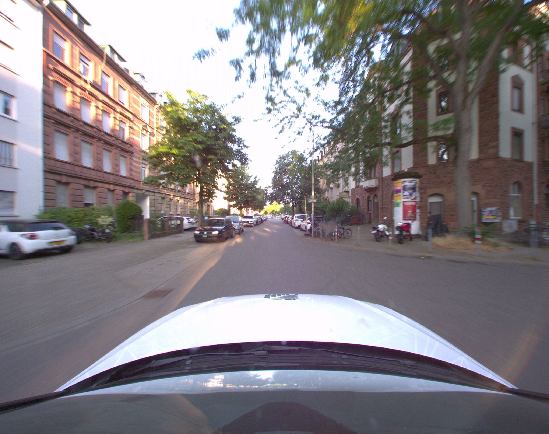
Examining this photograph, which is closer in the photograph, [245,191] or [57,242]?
[57,242]

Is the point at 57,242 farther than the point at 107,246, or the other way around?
the point at 107,246

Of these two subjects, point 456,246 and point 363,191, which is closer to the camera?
point 456,246

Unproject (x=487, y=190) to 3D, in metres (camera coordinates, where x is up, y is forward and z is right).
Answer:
(1.93, 14.63, 15.50)

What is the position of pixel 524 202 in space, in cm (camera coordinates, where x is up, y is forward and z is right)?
(114, 1562, 1946)

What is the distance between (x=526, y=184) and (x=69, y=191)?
115ft

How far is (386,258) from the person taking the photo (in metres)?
7.38

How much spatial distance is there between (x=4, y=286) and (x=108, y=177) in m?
17.3

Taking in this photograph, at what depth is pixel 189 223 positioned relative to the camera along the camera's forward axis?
20353 mm

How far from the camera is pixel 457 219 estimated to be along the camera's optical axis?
33.2ft

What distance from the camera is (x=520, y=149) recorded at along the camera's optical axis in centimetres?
1549

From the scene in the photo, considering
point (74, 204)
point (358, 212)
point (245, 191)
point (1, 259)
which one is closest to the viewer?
point (1, 259)

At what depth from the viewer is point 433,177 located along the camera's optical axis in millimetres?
16374

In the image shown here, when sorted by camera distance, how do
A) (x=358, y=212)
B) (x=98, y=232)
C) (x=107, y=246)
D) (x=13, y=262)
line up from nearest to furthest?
1. (x=13, y=262)
2. (x=107, y=246)
3. (x=98, y=232)
4. (x=358, y=212)

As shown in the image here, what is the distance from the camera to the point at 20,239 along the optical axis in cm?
770

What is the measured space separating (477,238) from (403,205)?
12.9 ft

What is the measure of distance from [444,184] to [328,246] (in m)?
12.7

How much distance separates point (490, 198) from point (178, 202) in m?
35.3

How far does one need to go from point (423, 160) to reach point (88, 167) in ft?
90.1

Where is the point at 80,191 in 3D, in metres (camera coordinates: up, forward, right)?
(1.99, 16.26, -15.03)

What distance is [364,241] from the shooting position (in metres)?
11.6

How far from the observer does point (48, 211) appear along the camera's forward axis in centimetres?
1369

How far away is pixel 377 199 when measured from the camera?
24.5 metres
